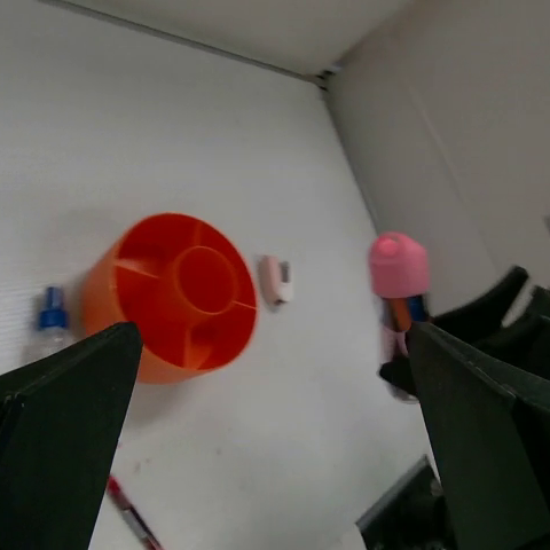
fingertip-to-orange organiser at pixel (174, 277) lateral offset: left 9 cm
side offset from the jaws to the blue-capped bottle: left 20 cm
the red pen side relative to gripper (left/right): left
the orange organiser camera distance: 36 cm
